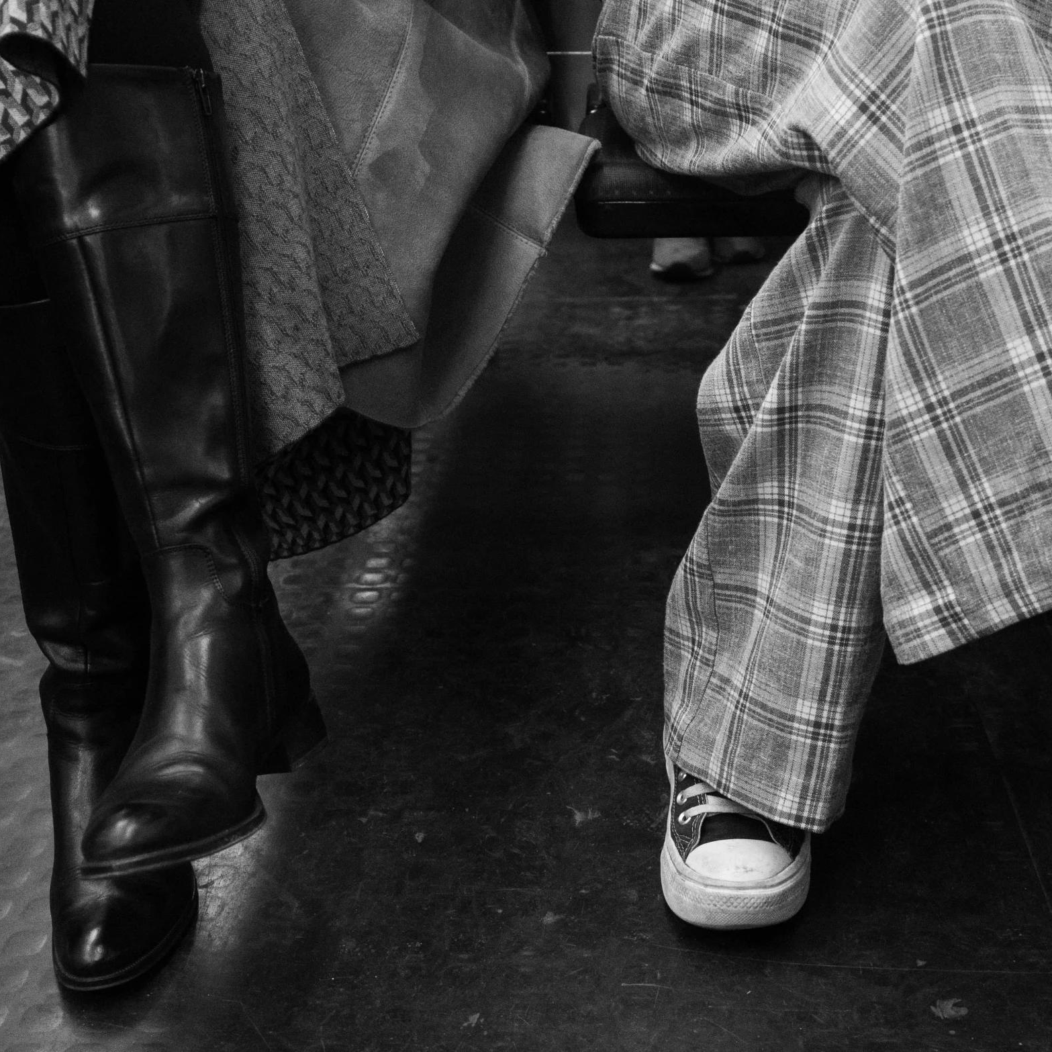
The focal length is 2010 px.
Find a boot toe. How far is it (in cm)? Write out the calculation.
Position in the image: (163, 832)
Endpoints: (83, 847), (263, 811)
Size in the image = √((263 - 83)² + (847 - 811)²) = 184 px
True size ≈ 9.8 cm
Depth = focal length · true size / size in the image = 2010 · 9.8 / 184 = 107.1 cm
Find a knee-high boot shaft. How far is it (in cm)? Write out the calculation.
Position in the image: (173, 450)
Endpoints: (122, 71), (217, 847)
Size in the image = √((217 - 122)² + (847 - 71)²) = 782 px
True size ≈ 43.2 cm
Depth = focal length · true size / size in the image = 2010 · 43.2 / 782 = 111.0 cm
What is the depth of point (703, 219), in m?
1.368
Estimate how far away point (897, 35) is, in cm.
108.6
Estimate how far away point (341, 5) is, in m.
1.292
